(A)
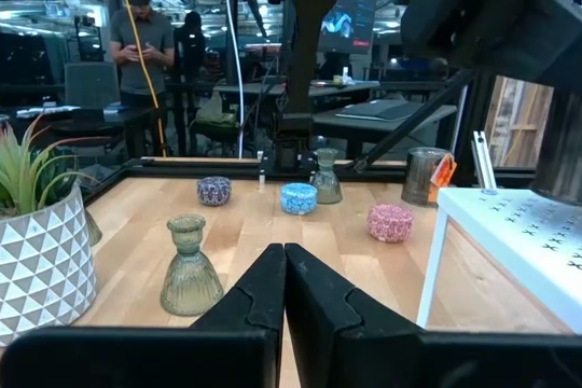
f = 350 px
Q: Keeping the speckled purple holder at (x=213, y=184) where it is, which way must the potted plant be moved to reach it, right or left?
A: right
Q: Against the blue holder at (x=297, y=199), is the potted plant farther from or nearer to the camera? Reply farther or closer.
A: closer
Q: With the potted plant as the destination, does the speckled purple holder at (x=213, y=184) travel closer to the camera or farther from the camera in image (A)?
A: closer
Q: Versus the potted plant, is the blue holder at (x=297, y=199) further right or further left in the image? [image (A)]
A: right
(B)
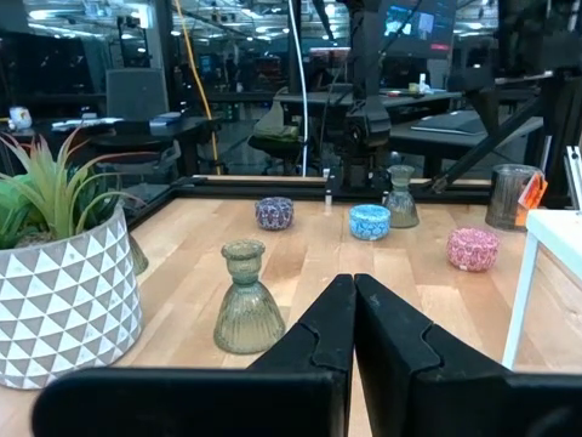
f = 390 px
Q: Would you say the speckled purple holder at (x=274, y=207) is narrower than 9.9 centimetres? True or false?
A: true
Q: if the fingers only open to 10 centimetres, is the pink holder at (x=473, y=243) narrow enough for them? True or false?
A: true
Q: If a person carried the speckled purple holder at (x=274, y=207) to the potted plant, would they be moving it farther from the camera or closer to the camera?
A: closer
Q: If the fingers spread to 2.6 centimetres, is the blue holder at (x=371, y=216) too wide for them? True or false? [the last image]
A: true
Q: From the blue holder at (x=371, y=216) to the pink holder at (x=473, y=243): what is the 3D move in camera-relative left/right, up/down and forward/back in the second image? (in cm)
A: 11.6 centimetres right, 3.5 centimetres down, 9.3 centimetres back
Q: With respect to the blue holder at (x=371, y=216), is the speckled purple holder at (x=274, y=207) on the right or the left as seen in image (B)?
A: left
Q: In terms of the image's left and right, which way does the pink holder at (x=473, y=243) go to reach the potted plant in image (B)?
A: left
